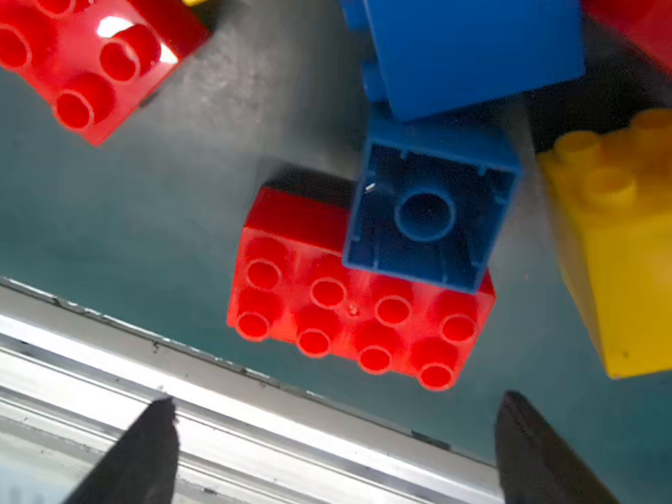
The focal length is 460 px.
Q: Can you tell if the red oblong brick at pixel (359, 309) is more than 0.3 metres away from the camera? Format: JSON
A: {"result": false}
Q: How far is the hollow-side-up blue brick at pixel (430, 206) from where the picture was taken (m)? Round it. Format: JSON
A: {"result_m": 0.11}
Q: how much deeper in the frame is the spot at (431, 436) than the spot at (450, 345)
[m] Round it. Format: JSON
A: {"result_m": 0.06}
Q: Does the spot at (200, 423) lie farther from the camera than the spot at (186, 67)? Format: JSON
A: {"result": true}
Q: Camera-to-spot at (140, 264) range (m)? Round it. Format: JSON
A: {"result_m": 0.15}
